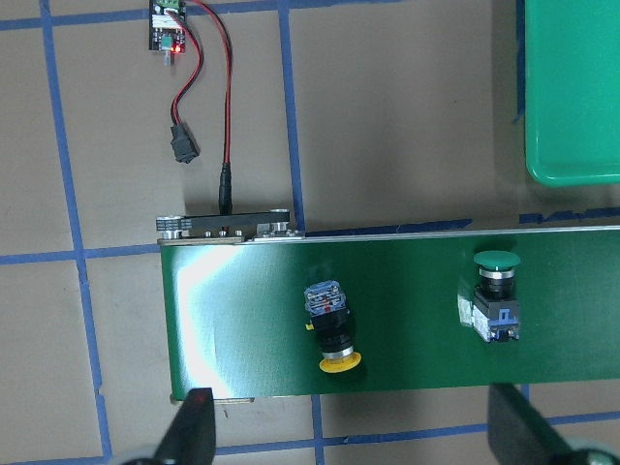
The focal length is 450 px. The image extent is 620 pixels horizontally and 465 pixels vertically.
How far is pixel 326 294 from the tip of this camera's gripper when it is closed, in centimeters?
25.6

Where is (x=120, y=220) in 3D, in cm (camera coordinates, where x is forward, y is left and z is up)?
(48.0, 20.5, 1.5)

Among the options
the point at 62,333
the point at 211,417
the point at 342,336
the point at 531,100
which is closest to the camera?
the point at 211,417

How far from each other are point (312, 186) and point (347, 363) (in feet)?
0.609

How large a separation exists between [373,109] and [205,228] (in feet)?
0.697

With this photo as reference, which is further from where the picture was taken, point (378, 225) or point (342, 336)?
point (378, 225)

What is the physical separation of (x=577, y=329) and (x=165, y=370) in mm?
430

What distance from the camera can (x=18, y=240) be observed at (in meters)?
0.480

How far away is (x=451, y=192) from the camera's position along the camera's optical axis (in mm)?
486

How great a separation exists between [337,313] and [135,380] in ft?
0.837

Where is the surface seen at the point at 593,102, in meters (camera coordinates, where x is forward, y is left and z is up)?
(0.473, -0.297, 0.140)

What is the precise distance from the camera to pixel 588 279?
42.7 cm

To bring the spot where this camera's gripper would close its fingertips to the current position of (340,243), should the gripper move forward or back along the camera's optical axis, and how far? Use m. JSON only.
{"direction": "forward", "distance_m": 0.255}

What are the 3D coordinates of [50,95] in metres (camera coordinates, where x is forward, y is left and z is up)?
(0.462, 0.270, 0.143)

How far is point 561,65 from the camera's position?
46.7cm

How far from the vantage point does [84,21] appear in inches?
17.87

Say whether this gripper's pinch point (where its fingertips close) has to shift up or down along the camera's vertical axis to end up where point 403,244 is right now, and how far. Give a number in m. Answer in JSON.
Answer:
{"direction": "up", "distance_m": 0.048}

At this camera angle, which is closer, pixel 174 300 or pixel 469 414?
pixel 174 300

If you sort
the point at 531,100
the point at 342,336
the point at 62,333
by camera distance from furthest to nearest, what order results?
the point at 62,333 → the point at 531,100 → the point at 342,336

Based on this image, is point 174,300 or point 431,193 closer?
point 174,300

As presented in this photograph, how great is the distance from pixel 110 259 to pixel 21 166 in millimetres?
133

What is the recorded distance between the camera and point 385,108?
1.552 feet

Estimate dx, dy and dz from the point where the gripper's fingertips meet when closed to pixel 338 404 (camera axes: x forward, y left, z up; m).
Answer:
(0.351, -0.017, -0.136)

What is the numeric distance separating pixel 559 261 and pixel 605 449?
27.6cm

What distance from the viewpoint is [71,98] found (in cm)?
46.3

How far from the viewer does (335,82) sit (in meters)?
0.468

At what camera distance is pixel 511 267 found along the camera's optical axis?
40.2 cm
